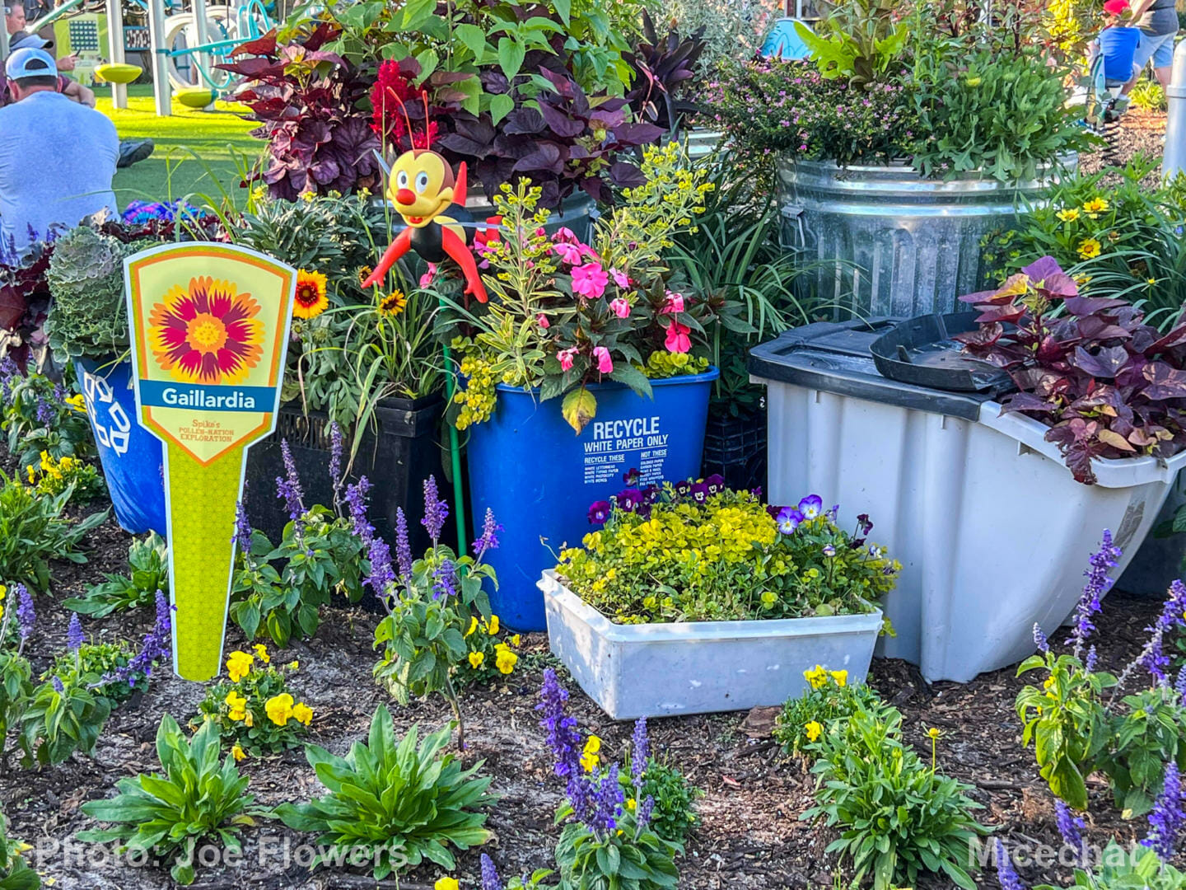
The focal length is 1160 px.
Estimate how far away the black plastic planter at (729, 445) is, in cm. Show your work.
Edges: (761, 408), (761, 492)
Actual size: about 26.2 cm
Apparent size = 492 - 408 = 84 px
Distance = focal length * actual size / apparent size = 1160 * 26.2 / 84 = 361.8 cm
